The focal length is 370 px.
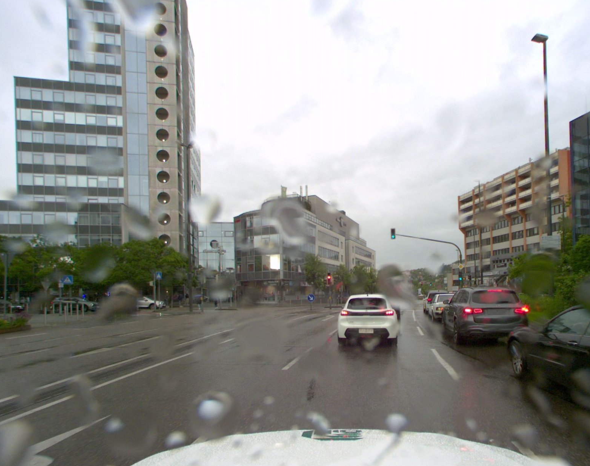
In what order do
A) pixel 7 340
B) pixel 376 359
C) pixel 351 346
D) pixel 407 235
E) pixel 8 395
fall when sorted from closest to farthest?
pixel 8 395 < pixel 376 359 < pixel 351 346 < pixel 7 340 < pixel 407 235

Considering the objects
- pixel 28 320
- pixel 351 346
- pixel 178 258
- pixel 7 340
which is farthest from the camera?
pixel 178 258

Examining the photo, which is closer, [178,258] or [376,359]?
[376,359]

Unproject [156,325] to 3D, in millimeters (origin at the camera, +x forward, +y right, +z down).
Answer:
(17111, -6326, 4265)

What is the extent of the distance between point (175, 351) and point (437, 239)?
27.9 meters

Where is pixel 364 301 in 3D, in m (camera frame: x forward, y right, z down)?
(9.62, 1.91, 1.81)

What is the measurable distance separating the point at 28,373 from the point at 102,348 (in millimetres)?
3184

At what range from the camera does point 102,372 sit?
6977 mm

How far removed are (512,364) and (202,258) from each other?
73120 millimetres

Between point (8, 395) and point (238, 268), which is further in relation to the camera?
point (238, 268)

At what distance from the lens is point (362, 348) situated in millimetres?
9345

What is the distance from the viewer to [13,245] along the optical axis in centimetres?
5522

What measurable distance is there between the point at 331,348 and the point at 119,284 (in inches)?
2038

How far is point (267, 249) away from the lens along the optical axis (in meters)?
65.7

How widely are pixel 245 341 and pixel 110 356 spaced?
3615mm

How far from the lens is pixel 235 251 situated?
70584 millimetres

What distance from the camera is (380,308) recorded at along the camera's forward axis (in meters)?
9.64

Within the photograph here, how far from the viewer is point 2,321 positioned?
1494 cm

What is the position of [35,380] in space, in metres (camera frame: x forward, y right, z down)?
(6.47, -4.48, 2.54)

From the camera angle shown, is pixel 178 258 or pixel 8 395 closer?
pixel 8 395

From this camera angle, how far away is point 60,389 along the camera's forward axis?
575 cm

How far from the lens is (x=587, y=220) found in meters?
29.1

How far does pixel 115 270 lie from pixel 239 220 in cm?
2318
